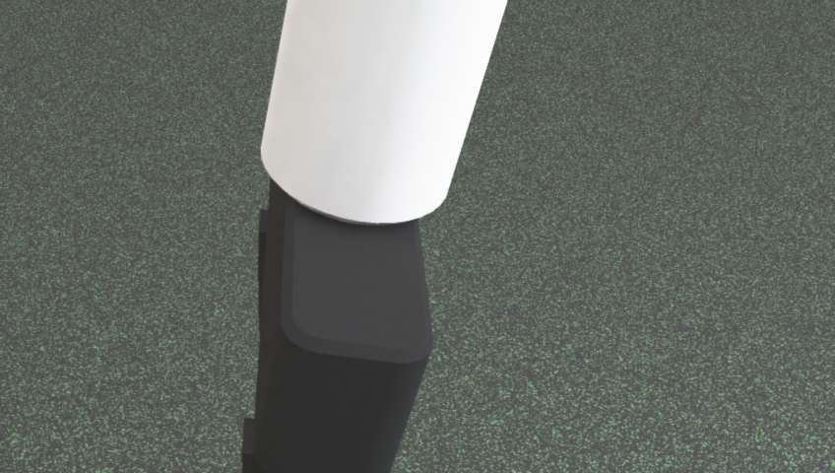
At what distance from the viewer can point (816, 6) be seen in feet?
9.390

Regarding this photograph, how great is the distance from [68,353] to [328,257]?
0.958 meters

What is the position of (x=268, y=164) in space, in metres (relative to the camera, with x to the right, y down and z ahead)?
(-0.032, -0.015, 0.227)

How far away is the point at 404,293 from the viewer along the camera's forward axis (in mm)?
211

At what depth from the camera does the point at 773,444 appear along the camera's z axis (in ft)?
3.116

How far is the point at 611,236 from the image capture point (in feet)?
4.557

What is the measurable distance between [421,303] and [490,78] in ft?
6.465

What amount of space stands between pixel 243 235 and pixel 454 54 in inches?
47.78

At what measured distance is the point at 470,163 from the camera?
1662mm

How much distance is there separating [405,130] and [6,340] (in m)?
1.023

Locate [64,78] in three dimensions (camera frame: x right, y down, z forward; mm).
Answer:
(-712, -319, 2141)

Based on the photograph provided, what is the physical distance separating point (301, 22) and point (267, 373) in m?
0.069

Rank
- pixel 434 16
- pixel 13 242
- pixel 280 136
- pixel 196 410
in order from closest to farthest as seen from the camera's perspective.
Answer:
1. pixel 434 16
2. pixel 280 136
3. pixel 196 410
4. pixel 13 242

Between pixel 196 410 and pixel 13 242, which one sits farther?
pixel 13 242

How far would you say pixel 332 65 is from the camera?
203 mm

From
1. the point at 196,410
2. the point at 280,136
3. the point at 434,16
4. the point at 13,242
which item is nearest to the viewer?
the point at 434,16

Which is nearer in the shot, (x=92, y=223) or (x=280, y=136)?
(x=280, y=136)

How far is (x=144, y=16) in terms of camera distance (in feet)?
8.933

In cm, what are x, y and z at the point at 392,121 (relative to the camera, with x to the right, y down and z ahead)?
(-0.5, -2.2, 20.8)

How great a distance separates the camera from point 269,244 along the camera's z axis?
26.1 centimetres

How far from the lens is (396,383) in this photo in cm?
20.1

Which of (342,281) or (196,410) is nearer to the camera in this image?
(342,281)

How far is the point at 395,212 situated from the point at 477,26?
4.4cm
